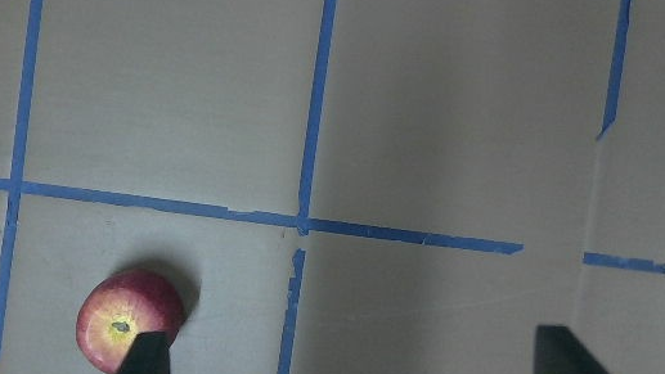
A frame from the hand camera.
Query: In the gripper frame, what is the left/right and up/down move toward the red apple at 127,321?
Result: 141 millimeters to the left / 115 millimeters down
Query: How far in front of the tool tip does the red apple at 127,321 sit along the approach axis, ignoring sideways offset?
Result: 261 millimeters
